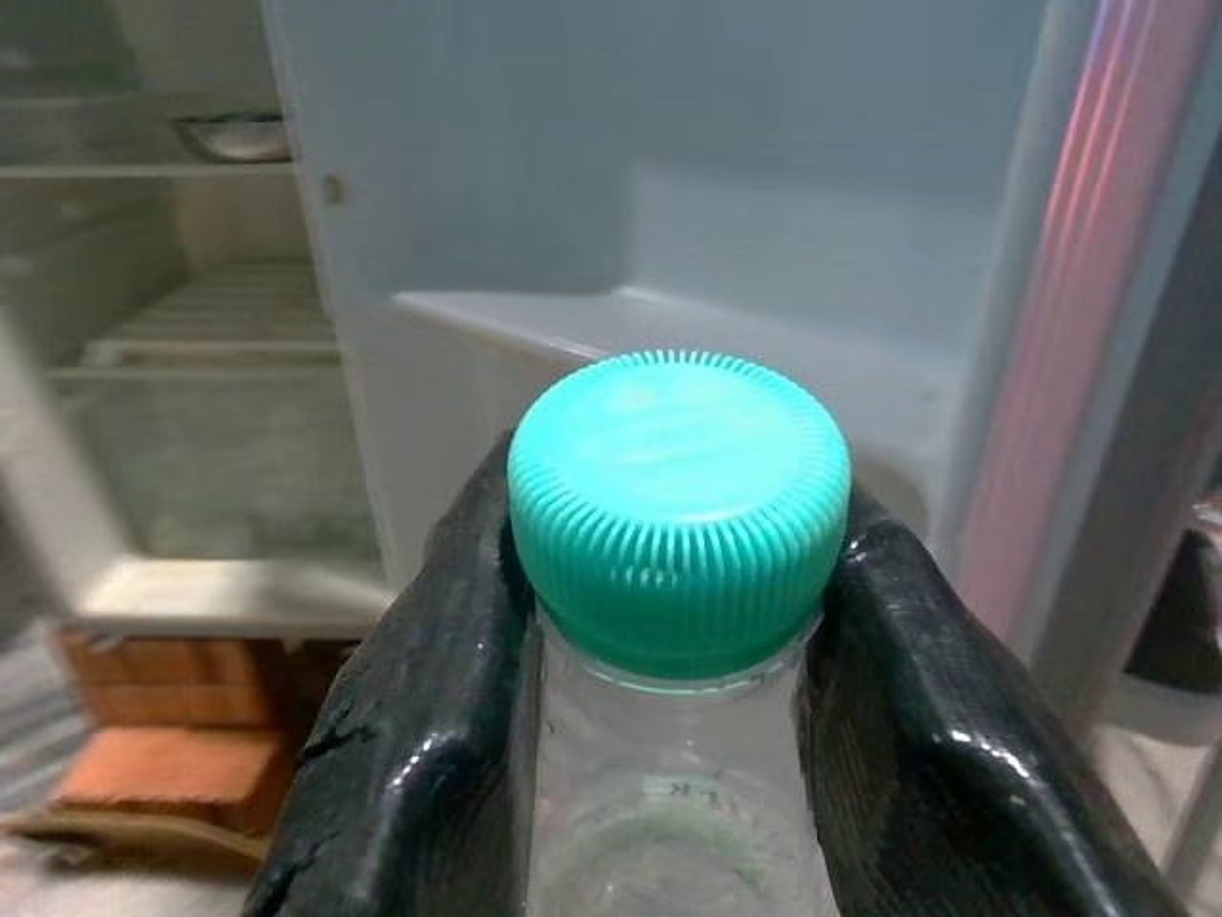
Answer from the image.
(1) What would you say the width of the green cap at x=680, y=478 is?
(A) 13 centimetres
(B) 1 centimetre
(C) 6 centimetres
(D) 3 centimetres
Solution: D
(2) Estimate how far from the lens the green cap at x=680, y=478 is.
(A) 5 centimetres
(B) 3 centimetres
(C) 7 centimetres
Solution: C
